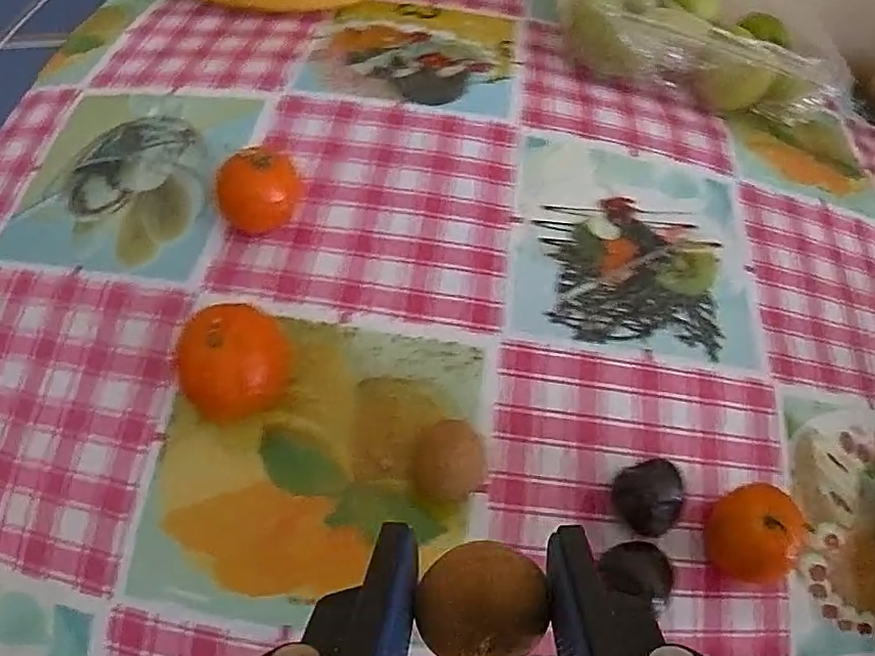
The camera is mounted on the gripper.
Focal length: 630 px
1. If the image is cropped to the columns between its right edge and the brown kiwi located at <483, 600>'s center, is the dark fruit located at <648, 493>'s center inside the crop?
yes
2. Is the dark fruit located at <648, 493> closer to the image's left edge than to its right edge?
no
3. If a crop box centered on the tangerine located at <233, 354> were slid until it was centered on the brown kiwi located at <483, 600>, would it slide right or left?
right
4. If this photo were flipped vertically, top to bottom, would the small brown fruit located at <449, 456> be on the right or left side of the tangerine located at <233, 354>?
right
